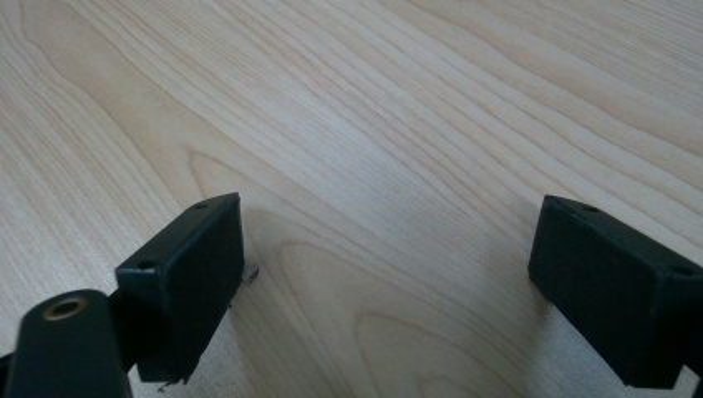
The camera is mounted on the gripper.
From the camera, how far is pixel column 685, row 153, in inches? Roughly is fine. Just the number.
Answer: 5
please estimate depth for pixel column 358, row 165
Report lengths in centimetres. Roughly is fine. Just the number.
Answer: 12
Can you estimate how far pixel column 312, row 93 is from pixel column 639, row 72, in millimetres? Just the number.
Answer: 126
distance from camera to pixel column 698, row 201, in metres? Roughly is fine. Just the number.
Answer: 0.11
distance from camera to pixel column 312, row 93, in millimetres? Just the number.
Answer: 134
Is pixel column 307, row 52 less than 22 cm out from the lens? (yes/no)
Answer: yes
